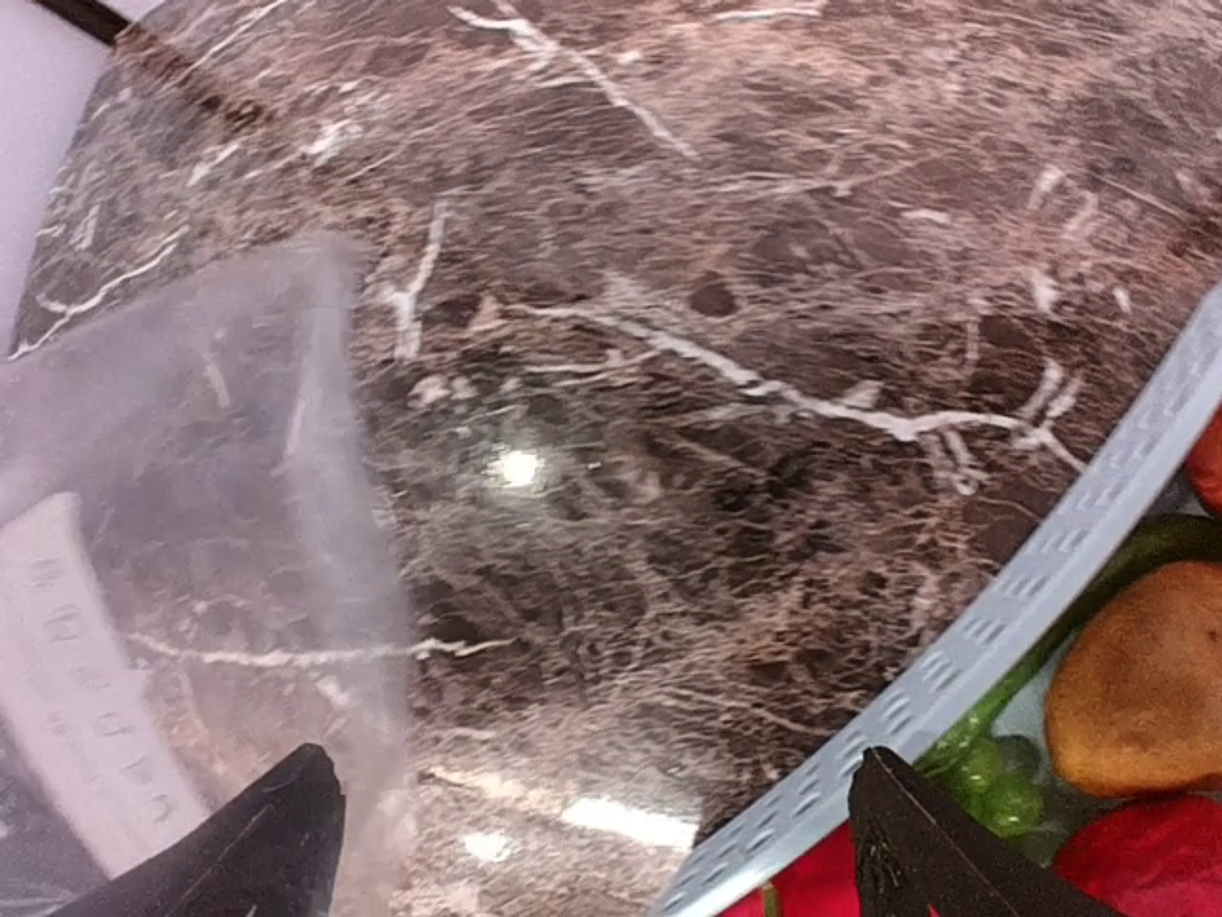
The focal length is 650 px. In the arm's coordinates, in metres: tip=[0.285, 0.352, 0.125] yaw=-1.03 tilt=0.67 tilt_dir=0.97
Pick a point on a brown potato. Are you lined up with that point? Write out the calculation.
Brown potato: at (1135, 696)
Where the gripper would land if it went straight down: (708, 673)
Offset right in the image ≈ 0.117 m
Offset up in the image ≈ -0.004 m
Image right, in the arm's axes = (cos(yaw), sin(yaw)) = (cos(-1.03), sin(-1.03)) = (0.515, -0.857)
Image up, in the arm's axes = (-sin(yaw), cos(yaw)) = (0.857, 0.515)
Move = offset right × image right + offset up × image up = 0.117 × (0.515, -0.857) + (-0.004) × (0.857, 0.515) = (0.057, -0.102) m
Target = tip + move = (0.285, 0.352) + (0.057, -0.102) = (0.342, 0.250) m
Length of the move = √(0.057² + (-0.102)²) = 0.117 m
Lined up (within 0.02 m)? 0.117 ≥ 0.02, so no
